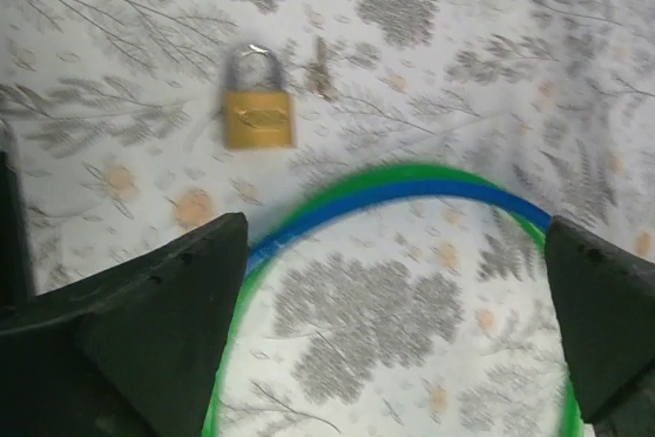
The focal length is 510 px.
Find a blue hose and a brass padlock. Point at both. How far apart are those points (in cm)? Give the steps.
Blue hose: at (416, 189), depth ≈ 31.0 cm
Brass padlock: at (256, 108), depth ≈ 27.5 cm
Gap across the image ≈ 9.9 cm
Depth gap = 31.0 - 27.5 = 3.5 cm
Straight-line distance = sqrt(gap across the image^2 + depth gap^2) = sqrt(9.9^2 + 3.5^2) = 10.5 cm
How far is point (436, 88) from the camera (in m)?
0.342
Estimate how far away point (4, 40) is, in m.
0.227
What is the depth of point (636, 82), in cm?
44.7
